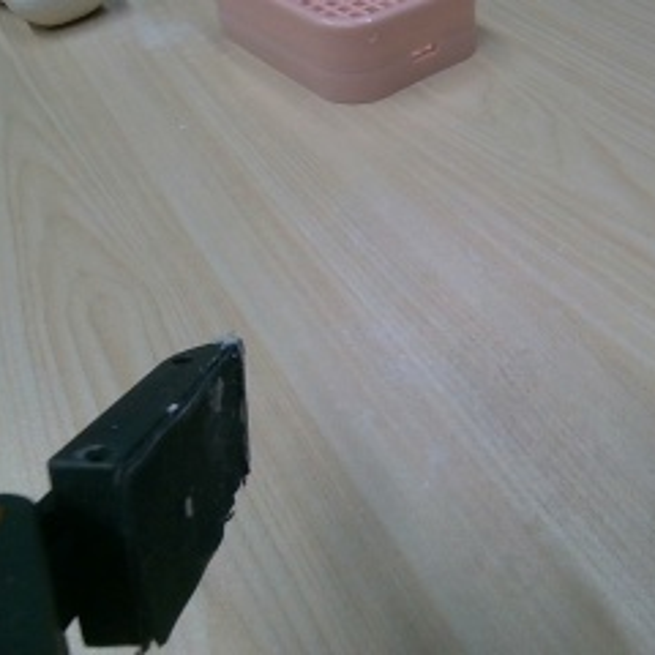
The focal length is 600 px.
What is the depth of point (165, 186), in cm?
22.4
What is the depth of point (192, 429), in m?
0.08
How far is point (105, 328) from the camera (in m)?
0.18
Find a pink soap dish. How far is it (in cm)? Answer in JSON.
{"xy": [356, 47], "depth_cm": 24.1}
